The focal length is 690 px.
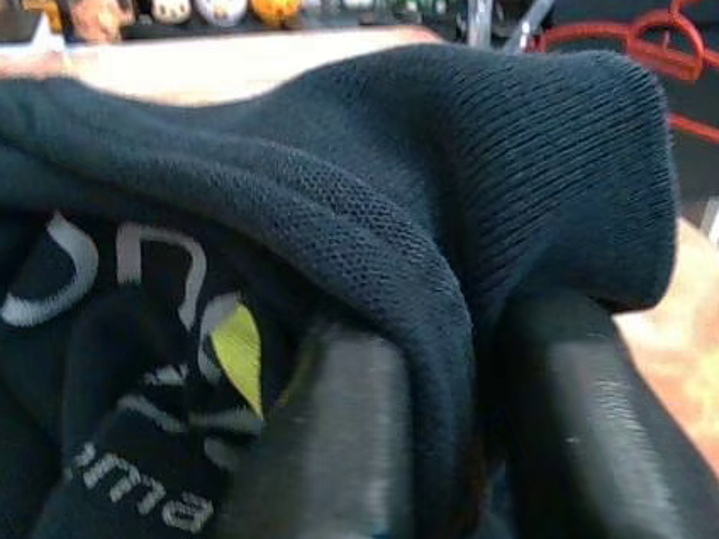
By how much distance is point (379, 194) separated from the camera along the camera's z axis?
75mm

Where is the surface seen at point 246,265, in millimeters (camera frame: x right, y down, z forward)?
(-13, 0, 83)

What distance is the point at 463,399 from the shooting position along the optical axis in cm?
6.9

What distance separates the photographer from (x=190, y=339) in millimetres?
113

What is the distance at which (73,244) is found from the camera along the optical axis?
0.393 ft

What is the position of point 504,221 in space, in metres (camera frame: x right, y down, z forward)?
(0.016, -0.005, 0.076)

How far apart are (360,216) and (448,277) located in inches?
0.44

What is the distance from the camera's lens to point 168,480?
0.353 ft

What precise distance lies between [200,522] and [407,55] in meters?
0.07

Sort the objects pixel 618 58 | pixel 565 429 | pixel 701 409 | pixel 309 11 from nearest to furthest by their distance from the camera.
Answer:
pixel 565 429, pixel 618 58, pixel 701 409, pixel 309 11

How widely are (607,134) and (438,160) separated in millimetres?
20

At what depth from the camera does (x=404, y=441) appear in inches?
2.28

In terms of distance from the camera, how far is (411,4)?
4.493 feet

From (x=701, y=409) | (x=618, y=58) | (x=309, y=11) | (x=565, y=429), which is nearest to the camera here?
(x=565, y=429)

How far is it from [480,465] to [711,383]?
0.854 feet

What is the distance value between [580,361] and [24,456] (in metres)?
0.10

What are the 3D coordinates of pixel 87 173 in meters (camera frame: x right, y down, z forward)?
(-0.039, -0.014, 0.100)

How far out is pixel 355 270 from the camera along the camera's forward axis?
6.8cm

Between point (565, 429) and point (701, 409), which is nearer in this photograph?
point (565, 429)

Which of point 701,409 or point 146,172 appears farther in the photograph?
point 701,409

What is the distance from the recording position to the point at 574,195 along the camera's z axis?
0.255 ft

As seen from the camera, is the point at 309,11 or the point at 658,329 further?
the point at 309,11

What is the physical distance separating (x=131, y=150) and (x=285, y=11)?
1279mm
